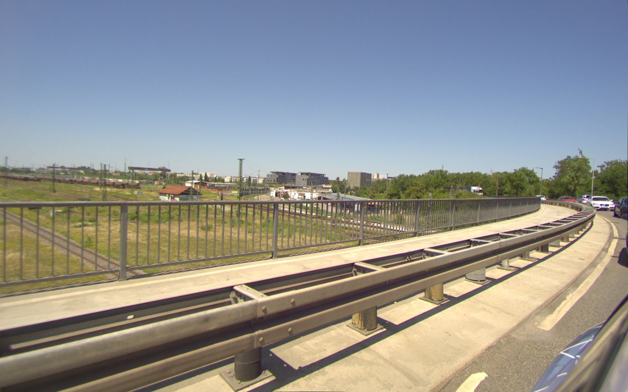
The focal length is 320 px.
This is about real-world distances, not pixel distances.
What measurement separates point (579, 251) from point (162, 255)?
40431mm

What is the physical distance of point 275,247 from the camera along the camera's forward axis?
4769cm

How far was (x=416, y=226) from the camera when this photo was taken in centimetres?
881

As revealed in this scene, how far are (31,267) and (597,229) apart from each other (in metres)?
44.5

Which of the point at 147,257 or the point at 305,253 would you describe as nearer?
the point at 147,257

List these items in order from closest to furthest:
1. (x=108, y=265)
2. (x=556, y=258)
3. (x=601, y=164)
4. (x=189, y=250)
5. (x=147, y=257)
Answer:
(x=556, y=258) < (x=108, y=265) < (x=147, y=257) < (x=189, y=250) < (x=601, y=164)

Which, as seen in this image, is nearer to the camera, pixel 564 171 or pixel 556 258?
pixel 556 258

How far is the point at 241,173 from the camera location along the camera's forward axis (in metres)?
70.8

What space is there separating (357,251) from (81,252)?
121ft

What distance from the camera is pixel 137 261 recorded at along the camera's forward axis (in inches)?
1453

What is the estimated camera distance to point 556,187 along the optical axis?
260ft

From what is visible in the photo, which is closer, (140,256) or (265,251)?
(140,256)

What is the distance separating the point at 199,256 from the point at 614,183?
77604mm

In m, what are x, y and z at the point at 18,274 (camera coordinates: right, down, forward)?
(-26.90, 7.29, 29.98)

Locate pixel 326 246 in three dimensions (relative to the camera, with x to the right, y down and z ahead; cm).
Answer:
(262, 809, 5000)

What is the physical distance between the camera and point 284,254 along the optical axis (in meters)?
43.3

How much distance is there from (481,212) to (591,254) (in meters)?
4.53

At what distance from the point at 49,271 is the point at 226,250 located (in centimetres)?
1901

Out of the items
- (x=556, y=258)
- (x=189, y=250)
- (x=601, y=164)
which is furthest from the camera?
(x=601, y=164)

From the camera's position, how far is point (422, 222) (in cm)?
902

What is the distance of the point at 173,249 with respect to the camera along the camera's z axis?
43925mm

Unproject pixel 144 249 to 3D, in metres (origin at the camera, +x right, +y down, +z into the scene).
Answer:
(-21.82, 7.23, 42.83)

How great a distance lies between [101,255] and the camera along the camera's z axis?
1593 inches
